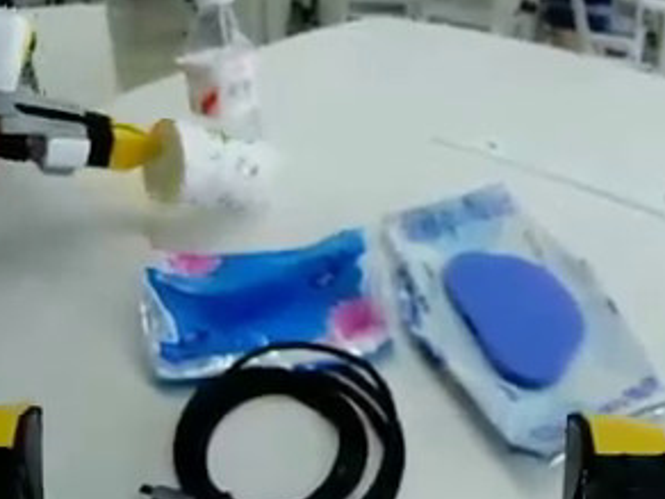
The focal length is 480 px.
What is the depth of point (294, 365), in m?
0.241
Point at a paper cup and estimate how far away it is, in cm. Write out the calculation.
Position in the image: (203, 167)
Opposite edges: (152, 159), (274, 174)
Span in pixels = sqrt((274 - 152)^2 + (174 - 159)^2) = 123 px
Physical span ≈ 9.2 cm
Distance from the camera = focal length * physical span / span in pixels = 480 * 9.2 / 123 = 35.9 cm
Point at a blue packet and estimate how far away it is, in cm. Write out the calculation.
Position in the image: (212, 308)
Opposite edges: (141, 321), (372, 290)
Span in pixels = sqrt((372 - 141)^2 + (321 - 290)^2) = 233 px
Physical span ≈ 13.5 cm
Distance from the camera = focal length * physical span / span in pixels = 480 * 13.5 / 233 = 27.8 cm
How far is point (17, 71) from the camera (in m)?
0.261
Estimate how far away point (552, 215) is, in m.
0.358
